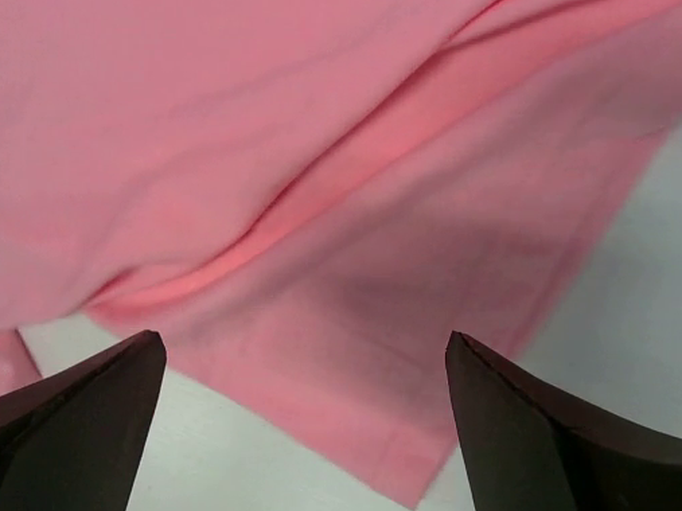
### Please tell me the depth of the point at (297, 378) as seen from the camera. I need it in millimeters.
244 mm.

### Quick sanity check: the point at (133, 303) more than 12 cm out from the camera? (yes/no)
Yes.

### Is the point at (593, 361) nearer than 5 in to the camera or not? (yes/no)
No.

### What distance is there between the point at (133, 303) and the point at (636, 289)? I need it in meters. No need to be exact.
0.22 m.

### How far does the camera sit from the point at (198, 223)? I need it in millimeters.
227 mm.

